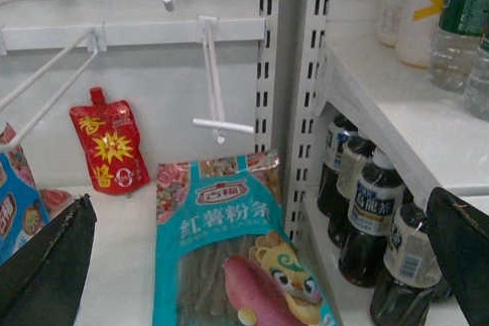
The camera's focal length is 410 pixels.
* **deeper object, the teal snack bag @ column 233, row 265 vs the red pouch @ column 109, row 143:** the red pouch
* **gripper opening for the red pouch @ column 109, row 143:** 8.9 cm
